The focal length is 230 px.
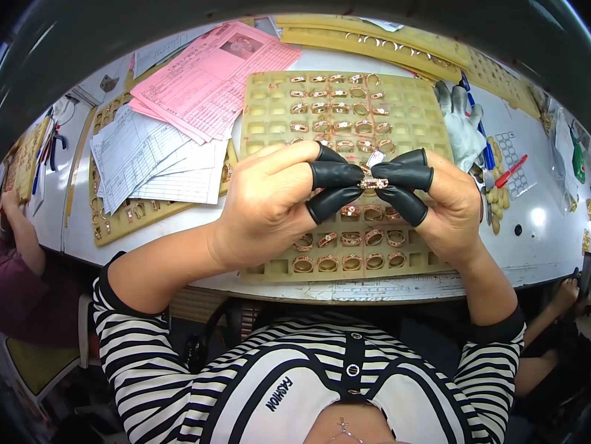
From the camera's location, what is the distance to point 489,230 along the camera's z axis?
0.768 ft

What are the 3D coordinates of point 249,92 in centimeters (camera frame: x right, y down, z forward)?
(-5.8, -16.2, 24.7)

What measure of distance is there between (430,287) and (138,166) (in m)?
0.39

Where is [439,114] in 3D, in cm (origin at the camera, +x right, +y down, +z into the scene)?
(18.8, -14.2, 23.0)

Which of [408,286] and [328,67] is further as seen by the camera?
[328,67]

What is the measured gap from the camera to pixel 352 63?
0.27 meters

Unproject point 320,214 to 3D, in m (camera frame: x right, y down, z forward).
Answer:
(0.017, -0.005, 0.156)

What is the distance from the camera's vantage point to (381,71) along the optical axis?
0.27m

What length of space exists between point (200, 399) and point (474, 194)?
269mm

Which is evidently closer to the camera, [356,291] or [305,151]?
[305,151]

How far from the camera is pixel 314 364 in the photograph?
20.0 cm

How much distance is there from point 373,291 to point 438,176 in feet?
0.50

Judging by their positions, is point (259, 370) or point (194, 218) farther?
point (194, 218)

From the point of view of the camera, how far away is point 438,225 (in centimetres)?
14.6

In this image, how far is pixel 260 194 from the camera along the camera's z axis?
0.13m

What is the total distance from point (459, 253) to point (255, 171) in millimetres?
171

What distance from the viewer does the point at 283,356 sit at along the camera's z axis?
0.20 metres

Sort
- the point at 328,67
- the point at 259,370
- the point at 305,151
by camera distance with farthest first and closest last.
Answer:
1. the point at 328,67
2. the point at 259,370
3. the point at 305,151

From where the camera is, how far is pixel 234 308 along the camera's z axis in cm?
60.6

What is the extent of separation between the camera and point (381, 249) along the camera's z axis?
0.735ft

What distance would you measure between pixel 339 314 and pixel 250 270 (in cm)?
25.6

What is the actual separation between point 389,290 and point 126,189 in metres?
0.34

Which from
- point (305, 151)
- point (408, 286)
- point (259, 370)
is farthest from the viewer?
point (408, 286)
